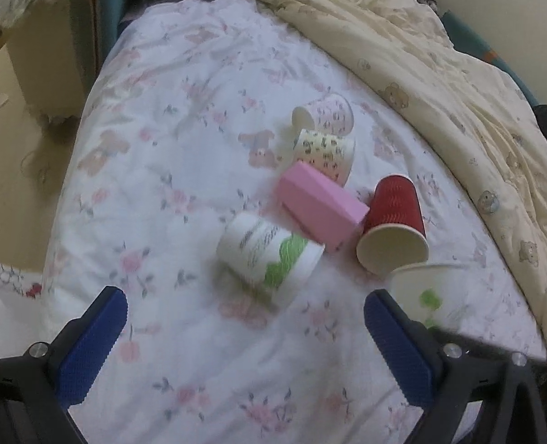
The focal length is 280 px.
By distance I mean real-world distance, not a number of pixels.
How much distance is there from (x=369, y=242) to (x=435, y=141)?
336mm

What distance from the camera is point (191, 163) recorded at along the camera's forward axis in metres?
0.309

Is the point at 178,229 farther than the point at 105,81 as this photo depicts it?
No

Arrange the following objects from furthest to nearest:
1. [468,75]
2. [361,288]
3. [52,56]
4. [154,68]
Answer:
[468,75], [52,56], [154,68], [361,288]

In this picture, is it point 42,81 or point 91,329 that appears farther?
point 42,81

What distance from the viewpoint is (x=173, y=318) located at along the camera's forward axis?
9.00 inches

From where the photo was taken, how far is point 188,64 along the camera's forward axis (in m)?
0.384

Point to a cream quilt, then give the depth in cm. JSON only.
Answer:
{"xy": [425, 54], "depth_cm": 65.5}

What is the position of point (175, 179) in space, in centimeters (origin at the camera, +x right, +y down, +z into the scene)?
(-10.7, -4.6, 29.1)

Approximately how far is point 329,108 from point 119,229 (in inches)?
12.13

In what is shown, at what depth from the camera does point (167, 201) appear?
0.276m

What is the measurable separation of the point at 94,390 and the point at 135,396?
0.115 ft

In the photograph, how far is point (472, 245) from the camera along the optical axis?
41.0cm

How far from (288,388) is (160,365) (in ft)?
0.396

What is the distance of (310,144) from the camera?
0.325 m

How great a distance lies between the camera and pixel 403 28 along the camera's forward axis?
79.9 centimetres

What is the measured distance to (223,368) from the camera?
8.81 inches

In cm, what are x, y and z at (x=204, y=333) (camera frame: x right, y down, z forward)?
(-6.1, 10.1, 23.3)

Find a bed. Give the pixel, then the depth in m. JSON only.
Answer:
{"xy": [197, 100], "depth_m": 0.357}

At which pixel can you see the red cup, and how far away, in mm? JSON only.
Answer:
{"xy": [393, 227], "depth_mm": 273}

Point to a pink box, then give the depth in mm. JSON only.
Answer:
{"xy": [320, 204], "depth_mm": 290}
